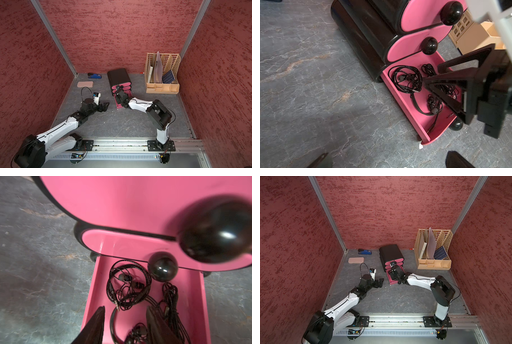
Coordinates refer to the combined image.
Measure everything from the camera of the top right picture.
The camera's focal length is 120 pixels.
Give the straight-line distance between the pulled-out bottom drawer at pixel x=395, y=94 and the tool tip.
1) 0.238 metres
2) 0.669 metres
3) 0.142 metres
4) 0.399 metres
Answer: 3
